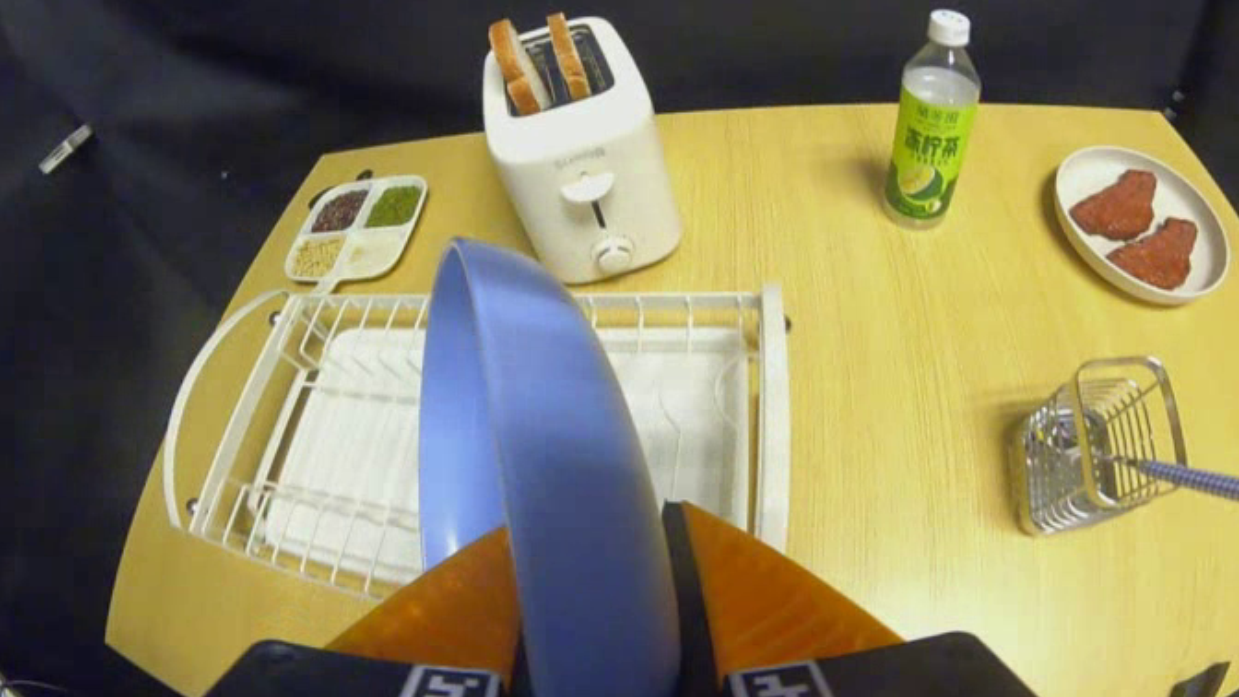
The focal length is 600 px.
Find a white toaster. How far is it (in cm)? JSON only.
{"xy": [581, 155], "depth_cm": 39.5}
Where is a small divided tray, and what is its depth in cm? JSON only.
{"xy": [360, 231], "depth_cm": 58.0}
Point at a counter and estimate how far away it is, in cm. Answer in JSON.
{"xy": [898, 358], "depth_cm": 40.3}
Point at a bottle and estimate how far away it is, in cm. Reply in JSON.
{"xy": [935, 124], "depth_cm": 38.9}
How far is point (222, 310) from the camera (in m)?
0.847
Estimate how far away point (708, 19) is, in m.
0.601
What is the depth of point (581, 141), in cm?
39.0
